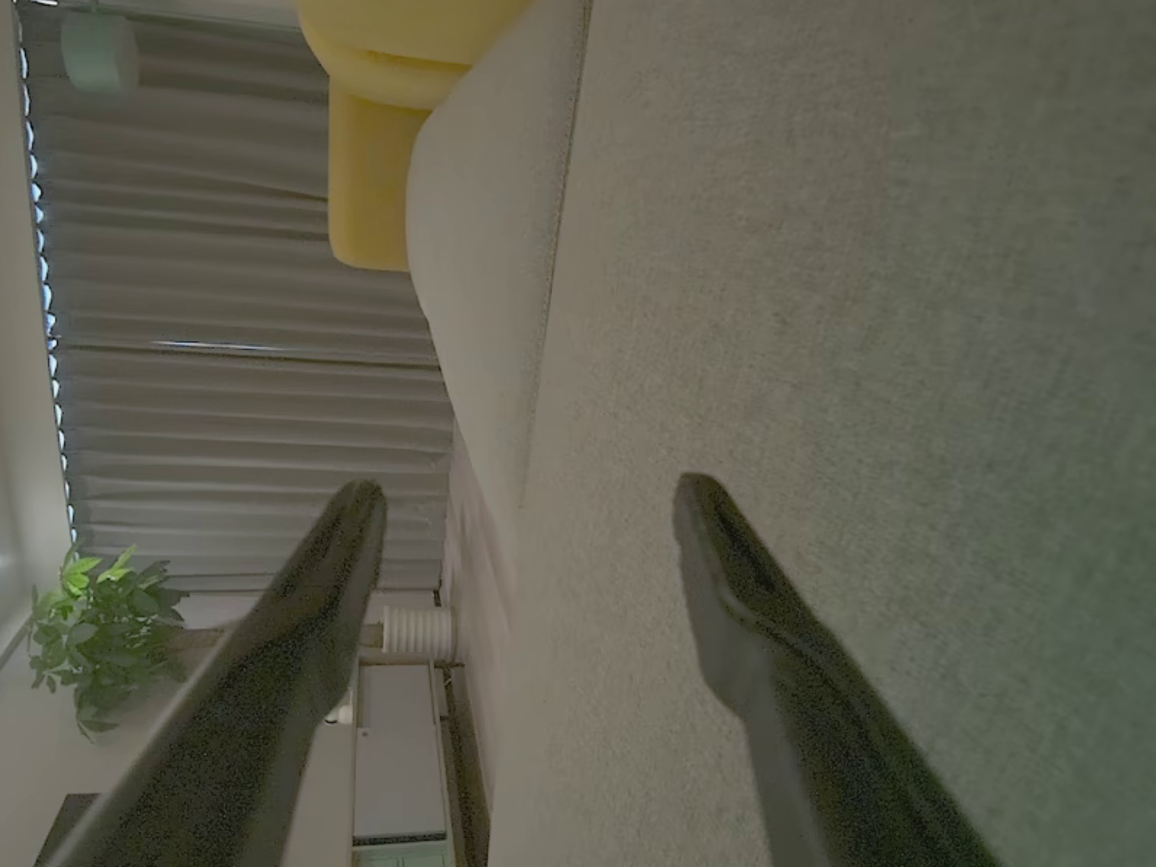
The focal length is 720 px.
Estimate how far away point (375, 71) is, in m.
1.641
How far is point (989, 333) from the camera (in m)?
0.123
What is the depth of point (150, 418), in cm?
383.1
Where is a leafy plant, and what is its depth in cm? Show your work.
Location: (106, 631)
Opposite edges: (105, 561), (105, 731)
Span in the image = 731 − 561 = 170 px
True span ≈ 77.6 cm
Distance from the camera = focal length × true span / span in the image = 720 × 77.6 / 170 = 328.7 cm
